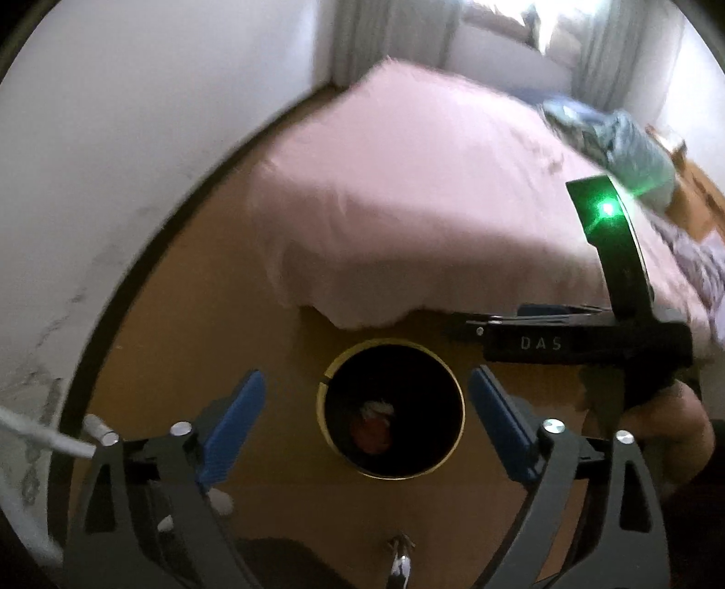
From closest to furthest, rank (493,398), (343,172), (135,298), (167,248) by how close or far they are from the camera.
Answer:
(493,398), (343,172), (135,298), (167,248)

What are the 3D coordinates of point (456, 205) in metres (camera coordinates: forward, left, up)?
(0.421, -0.151, 0.142)

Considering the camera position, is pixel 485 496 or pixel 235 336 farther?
pixel 235 336

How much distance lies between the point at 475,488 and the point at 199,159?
4.473ft

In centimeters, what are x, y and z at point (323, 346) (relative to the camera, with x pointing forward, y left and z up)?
(67.4, 9.5, -12.6)

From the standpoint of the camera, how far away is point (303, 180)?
16.43 inches

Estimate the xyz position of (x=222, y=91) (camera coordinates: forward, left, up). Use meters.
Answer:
(0.814, 0.562, 0.811)

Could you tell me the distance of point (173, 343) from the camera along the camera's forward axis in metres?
0.622

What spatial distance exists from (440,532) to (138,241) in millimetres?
1133

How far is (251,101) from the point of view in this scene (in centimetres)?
105.2

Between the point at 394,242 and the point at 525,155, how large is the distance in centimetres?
56.1

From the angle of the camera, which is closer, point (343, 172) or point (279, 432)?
point (343, 172)

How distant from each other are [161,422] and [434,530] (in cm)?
66.5

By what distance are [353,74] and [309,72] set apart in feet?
1.881

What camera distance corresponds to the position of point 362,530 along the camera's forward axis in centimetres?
42.9

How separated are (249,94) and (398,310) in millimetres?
1249

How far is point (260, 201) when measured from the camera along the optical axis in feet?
1.406

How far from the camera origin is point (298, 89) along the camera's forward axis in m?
1.443

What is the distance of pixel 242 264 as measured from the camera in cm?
79.8

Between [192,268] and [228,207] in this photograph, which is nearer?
[192,268]

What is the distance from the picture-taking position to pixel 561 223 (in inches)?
17.47

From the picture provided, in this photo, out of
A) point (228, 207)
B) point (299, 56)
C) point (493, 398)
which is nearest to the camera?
point (493, 398)

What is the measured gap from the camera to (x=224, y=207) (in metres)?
0.950
